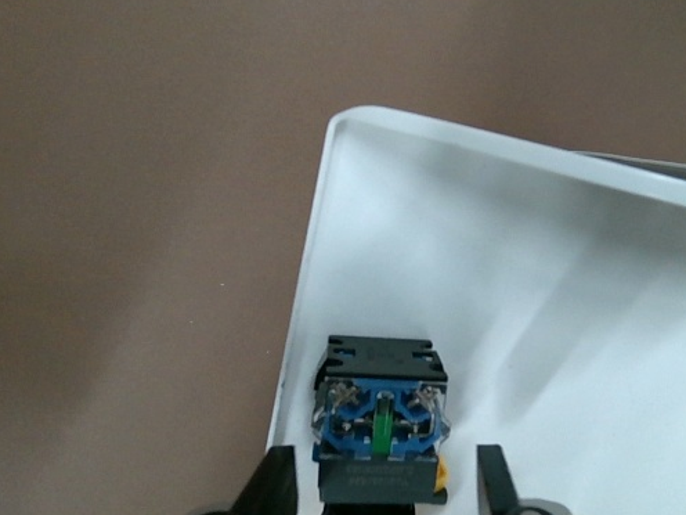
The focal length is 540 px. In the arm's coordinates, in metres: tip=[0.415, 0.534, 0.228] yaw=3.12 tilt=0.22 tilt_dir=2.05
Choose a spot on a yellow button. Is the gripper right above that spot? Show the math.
Yellow button: pixel (379, 438)
Spot straight below the gripper: (385, 469)
Gap right in the picture ≈ -0.001 m
Gap up in the picture ≈ 0.019 m
Picture right, in the arm's axes = (cos(yaw), sin(yaw)) = (cos(3.12), sin(3.12)) = (-1.000, 0.022)
Picture up, in the arm's axes = (-sin(yaw), cos(yaw)) = (-0.022, -1.000)
Move = gap right * picture right + gap up * picture up = -0.001 * (-1.000, 0.022) + 0.019 * (-0.022, -1.000) = (0.001, -0.019) m
Target = tip + move = (0.415, 0.534) + (0.001, -0.019) = (0.416, 0.515) m
Distance to move = sqrt(0.001^2 + (-0.019)^2) = 0.019 m
Lined up (within 0.02 m)? 0.019 < 0.02, so yes
